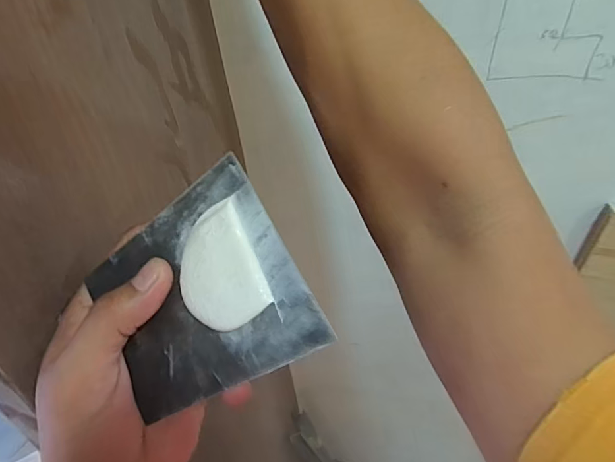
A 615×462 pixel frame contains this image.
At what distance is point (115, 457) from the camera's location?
19.3 centimetres

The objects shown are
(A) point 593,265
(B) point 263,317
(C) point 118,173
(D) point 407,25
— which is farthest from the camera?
(A) point 593,265

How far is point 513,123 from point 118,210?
35.1 centimetres

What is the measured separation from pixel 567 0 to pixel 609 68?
7.0 cm

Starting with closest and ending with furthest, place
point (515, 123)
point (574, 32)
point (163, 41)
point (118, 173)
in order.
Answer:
1. point (118, 173)
2. point (163, 41)
3. point (574, 32)
4. point (515, 123)

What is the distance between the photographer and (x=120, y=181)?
0.889 ft

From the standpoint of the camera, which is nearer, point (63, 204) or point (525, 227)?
point (525, 227)

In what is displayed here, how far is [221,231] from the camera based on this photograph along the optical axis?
7.77 inches

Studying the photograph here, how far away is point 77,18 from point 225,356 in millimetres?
196

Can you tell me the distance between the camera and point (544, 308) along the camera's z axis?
18.5 cm

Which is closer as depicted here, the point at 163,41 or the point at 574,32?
the point at 163,41

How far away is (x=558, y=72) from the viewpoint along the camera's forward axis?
37.5 centimetres

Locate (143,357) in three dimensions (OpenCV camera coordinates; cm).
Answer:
(-7.7, 5.9, 20.2)

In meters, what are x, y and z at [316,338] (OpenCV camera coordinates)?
(0.004, 0.045, 0.181)

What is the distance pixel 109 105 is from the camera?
0.258m

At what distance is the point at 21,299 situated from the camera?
20.2 centimetres

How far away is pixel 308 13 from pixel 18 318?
208mm

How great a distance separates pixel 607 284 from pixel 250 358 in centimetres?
44.9

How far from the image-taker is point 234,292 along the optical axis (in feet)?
0.623

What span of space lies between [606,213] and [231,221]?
0.412 m

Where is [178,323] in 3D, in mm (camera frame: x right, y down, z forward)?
(-60, 43, 200)

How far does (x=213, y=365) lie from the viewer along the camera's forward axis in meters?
0.193
